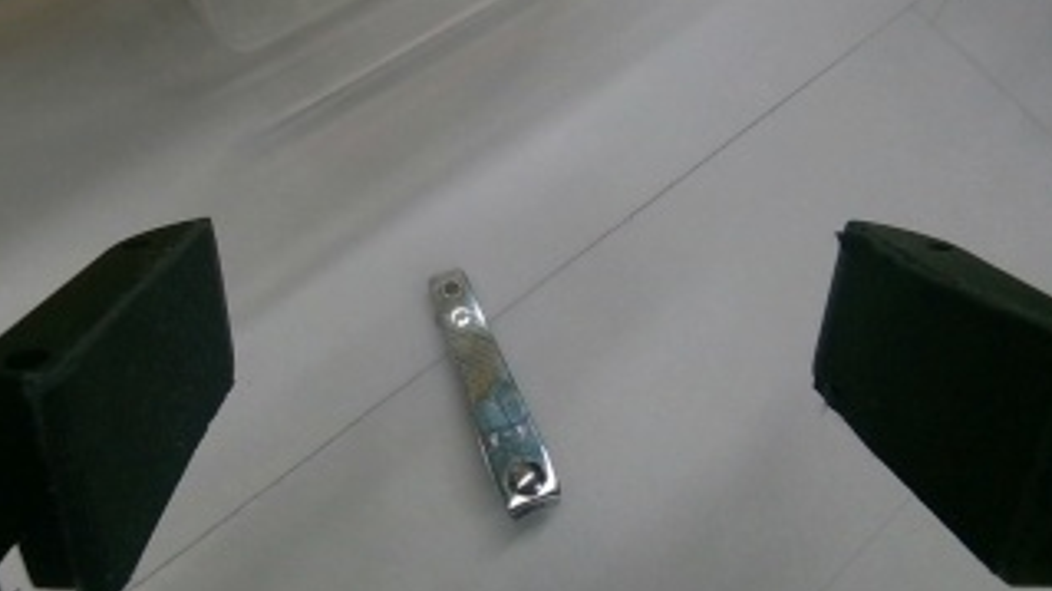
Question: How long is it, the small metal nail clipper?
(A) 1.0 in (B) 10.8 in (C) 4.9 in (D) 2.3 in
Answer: (D)

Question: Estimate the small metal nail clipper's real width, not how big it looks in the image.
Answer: 0.5 in

